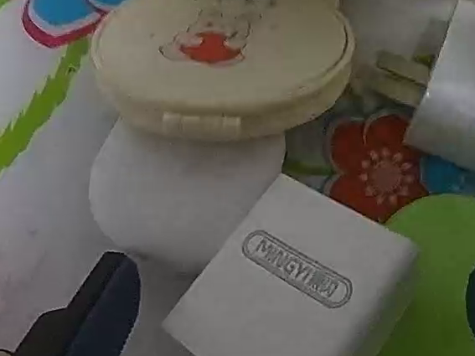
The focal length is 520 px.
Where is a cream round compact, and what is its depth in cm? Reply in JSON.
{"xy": [199, 56], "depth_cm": 13.1}
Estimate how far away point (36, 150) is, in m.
0.146
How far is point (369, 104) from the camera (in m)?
0.160
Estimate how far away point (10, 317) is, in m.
0.121
